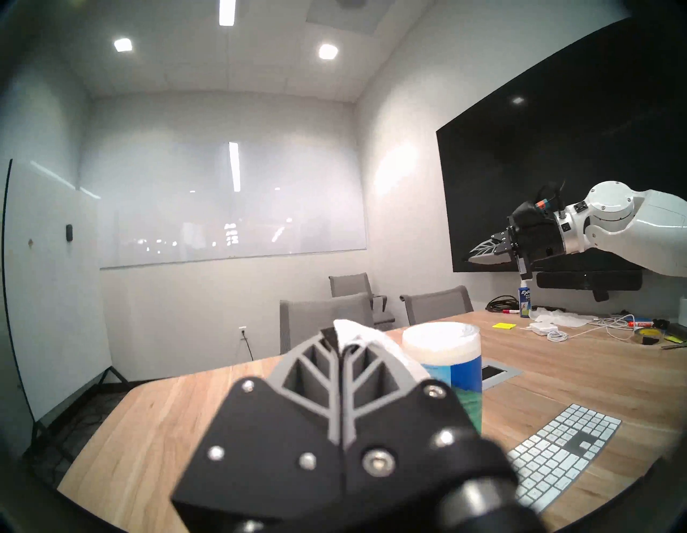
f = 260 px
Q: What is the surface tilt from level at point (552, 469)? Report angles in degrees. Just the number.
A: 3
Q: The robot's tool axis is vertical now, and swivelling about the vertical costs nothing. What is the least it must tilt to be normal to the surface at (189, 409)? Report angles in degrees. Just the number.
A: 0
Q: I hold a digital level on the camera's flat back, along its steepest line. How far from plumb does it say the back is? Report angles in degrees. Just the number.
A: 1
